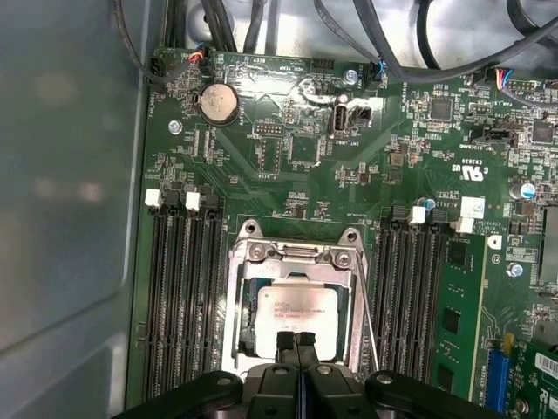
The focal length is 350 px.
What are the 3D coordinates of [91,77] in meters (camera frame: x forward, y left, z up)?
(0.139, 0.075, 0.055)

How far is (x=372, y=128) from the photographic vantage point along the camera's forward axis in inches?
7.53

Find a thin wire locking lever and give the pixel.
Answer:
[367,309]

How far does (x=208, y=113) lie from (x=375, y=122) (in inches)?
3.59

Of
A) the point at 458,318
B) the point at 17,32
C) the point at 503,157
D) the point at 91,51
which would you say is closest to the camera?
the point at 17,32

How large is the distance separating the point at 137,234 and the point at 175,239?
0.073ft

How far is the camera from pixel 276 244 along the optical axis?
0.186m

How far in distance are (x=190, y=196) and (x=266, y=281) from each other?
2.38 inches

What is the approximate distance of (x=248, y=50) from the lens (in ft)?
0.665

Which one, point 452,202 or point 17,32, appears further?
point 452,202

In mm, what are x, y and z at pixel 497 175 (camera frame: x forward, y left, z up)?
(191, -123, 21)

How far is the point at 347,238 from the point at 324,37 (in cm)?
11.9

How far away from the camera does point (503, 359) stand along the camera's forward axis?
0.182 meters

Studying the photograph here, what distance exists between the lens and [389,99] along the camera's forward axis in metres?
0.191

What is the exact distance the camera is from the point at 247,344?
18.9 centimetres

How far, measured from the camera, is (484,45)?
204 mm

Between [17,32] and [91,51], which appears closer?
[17,32]

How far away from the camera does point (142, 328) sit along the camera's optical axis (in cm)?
19.1

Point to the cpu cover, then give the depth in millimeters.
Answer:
(296, 253), 186 millimeters
